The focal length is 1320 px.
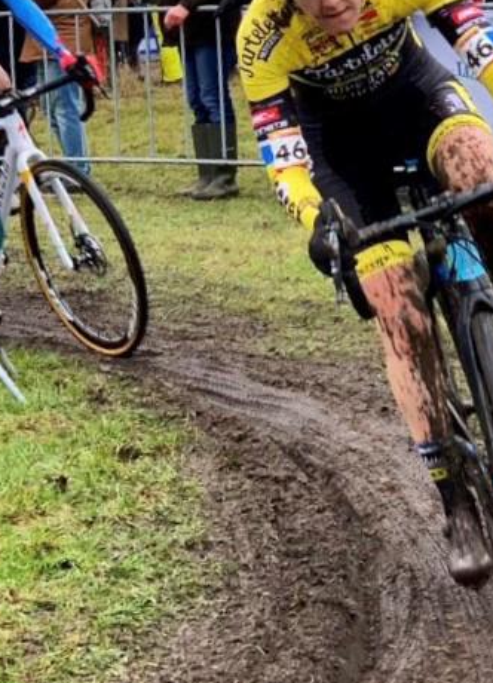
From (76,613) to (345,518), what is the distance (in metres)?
1.21

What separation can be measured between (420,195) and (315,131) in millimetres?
451

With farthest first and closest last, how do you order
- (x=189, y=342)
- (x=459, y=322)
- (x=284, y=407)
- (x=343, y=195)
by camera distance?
(x=189, y=342)
(x=284, y=407)
(x=343, y=195)
(x=459, y=322)

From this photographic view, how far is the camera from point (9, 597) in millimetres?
4273

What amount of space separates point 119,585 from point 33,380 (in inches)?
98.0

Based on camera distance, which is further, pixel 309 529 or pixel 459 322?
pixel 309 529

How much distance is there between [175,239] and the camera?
10059 mm

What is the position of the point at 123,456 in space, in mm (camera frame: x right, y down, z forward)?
(-512, 482, 5560)

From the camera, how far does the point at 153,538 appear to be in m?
4.72

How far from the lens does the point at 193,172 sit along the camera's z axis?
508 inches

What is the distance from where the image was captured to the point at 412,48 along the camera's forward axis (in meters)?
4.49

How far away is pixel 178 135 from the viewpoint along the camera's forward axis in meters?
14.0

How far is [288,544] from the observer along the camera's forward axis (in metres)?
4.72

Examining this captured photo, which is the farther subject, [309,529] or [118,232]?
[118,232]

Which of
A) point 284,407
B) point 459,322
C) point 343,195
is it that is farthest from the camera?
point 284,407

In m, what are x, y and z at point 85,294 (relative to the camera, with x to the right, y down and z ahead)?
(-0.88, -0.26, 7.28)

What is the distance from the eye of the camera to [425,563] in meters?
4.53

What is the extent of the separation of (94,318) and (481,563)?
378 centimetres

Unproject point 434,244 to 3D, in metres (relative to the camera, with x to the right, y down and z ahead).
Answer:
(0.55, -0.29, 3.87)

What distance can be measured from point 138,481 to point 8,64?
8.77 metres

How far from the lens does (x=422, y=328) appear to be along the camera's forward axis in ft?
13.2

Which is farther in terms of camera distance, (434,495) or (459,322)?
(434,495)

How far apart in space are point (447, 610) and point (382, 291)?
3.40 ft
